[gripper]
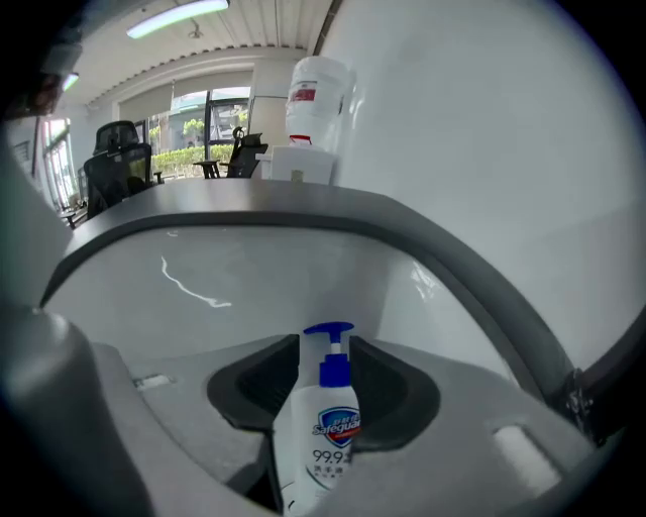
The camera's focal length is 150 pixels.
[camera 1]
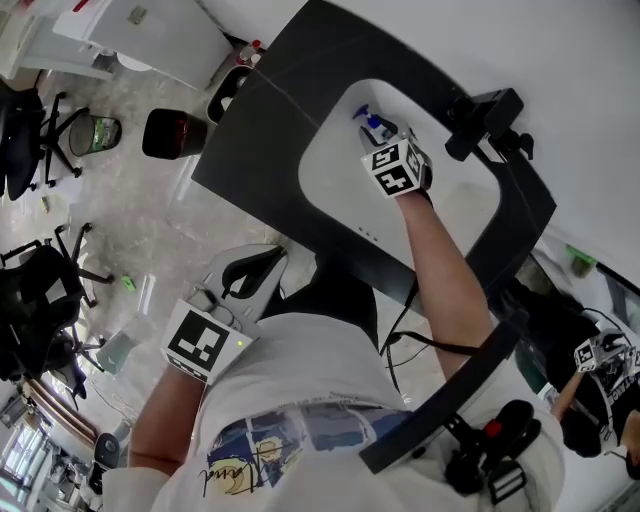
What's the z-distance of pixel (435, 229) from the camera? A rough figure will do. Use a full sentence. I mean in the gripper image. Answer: Pixel (435, 229) sits 7 inches from the camera.
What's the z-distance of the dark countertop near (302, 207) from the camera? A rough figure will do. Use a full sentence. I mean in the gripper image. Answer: The photo places the dark countertop near (302, 207) at a depth of 6 inches.
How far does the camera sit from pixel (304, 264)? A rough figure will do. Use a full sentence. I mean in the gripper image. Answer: Pixel (304, 264) is at a depth of 5 inches.
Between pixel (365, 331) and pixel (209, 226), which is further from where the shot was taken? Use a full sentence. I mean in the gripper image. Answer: Depth comparison of pixel (209, 226) and pixel (365, 331): the farther is pixel (365, 331).
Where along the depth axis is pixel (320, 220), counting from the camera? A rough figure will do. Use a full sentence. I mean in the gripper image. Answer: From the lens, pixel (320, 220) is about 5 inches away.
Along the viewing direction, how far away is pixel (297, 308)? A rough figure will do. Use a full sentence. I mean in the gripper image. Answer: The camera's distance to pixel (297, 308) comes out to 5 inches.
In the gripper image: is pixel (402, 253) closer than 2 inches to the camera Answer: No.
